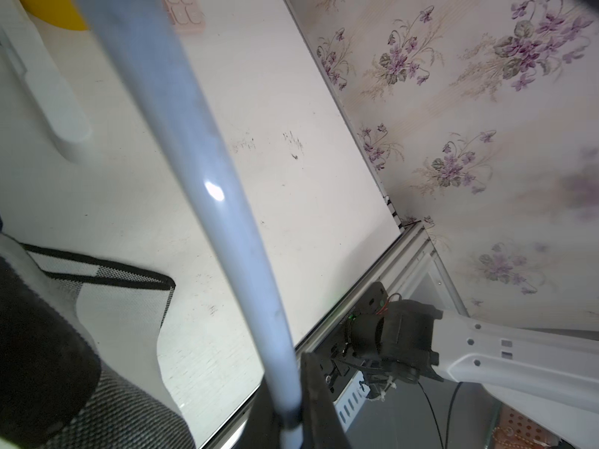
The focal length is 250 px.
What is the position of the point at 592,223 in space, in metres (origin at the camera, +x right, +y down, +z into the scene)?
(0.475, -0.001, 0.417)

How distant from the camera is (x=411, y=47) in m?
0.485

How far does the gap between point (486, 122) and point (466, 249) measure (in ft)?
0.829

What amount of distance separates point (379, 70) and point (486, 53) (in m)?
0.188

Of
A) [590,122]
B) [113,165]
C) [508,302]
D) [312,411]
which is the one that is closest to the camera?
[312,411]

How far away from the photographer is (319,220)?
0.438 meters

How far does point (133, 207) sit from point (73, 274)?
0.271 feet

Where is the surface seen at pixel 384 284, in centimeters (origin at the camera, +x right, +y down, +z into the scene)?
(16.4, 10.8, 49.2)

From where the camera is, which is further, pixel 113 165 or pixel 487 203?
pixel 487 203

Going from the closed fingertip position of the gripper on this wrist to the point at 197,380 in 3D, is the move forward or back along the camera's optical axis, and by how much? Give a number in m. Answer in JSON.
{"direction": "forward", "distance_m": 0.188}

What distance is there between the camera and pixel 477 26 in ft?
1.362

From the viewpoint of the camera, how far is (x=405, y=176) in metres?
0.595

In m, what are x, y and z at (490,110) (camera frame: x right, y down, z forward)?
(0.337, -0.188, 0.446)

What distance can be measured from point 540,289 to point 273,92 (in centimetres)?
62.3

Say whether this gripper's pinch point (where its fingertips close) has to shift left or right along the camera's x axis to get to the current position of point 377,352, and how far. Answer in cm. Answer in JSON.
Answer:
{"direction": "right", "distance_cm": 10.9}

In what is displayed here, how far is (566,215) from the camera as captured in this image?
17.07 inches

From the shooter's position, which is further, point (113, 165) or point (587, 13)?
point (587, 13)

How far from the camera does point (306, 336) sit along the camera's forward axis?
378mm

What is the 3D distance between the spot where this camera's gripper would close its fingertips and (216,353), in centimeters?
24.6

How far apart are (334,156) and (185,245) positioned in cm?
31.7

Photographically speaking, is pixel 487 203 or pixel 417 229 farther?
pixel 417 229

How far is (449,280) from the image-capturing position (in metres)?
0.620

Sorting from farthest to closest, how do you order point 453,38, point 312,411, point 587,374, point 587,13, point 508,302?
point 508,302
point 453,38
point 587,13
point 587,374
point 312,411

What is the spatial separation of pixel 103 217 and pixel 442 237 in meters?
0.636

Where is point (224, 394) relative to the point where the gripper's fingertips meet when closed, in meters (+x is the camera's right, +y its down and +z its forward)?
(-0.087, 0.138, 0.201)

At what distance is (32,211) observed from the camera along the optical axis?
0.235 m

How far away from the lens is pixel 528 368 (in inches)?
9.16
